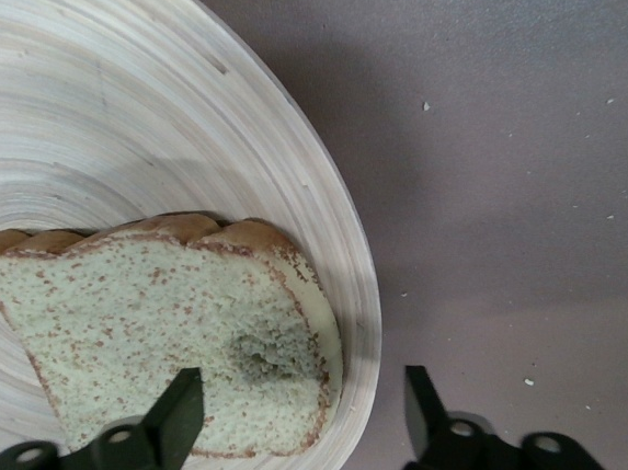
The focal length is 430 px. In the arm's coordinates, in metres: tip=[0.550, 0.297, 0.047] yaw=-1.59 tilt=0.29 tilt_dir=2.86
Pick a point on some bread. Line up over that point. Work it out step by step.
Bread: pixel (125, 306)
Where the gripper would land: (303, 380)
Error right in the picture ~ -0.069 m
Error up in the picture ~ 0.028 m
Picture right, in the arm's axes = (cos(yaw), sin(yaw)) = (cos(-1.59), sin(-1.59)) = (-0.019, -1.000)
Picture up, in the arm's axes = (-sin(yaw), cos(yaw)) = (1.000, -0.019)
Move = error right * picture right + error up * picture up = -0.069 * (-0.019, -1.000) + 0.028 * (1.000, -0.019) = (0.029, 0.068) m
Target = tip + move = (0.550, 0.297) + (0.029, 0.068) = (0.579, 0.365) m
Distance to move = sqrt(0.029**2 + 0.068**2) = 0.074 m
Lined up to begin with (within 0.02 m)? 0.074 >= 0.02, so no
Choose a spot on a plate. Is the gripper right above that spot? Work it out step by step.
Plate: pixel (127, 109)
Where the gripper would land: (303, 380)
Error right in the picture ~ -0.061 m
Error up in the picture ~ 0.099 m
Picture right, in the arm's axes = (cos(yaw), sin(yaw)) = (cos(-1.59), sin(-1.59)) = (-0.019, -1.000)
Picture up, in the arm's axes = (-sin(yaw), cos(yaw)) = (1.000, -0.019)
Move = error right * picture right + error up * picture up = -0.061 * (-0.019, -1.000) + 0.099 * (1.000, -0.019) = (0.100, 0.059) m
Target = tip + move = (0.550, 0.297) + (0.100, 0.059) = (0.650, 0.356) m
Distance to move = sqrt(0.100**2 + 0.059**2) = 0.116 m
Lined up (within 0.02 m)? 0.116 >= 0.02, so no
